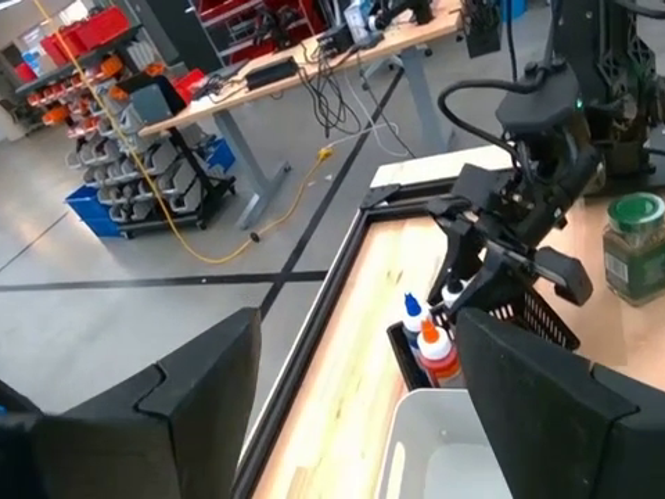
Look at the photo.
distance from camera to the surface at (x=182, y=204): 9.7 feet
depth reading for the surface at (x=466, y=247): 1.4 feet
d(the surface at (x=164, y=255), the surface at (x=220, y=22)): 9.5 feet
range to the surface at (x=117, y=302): 8.9 feet
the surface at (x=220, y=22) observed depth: 15.0 feet
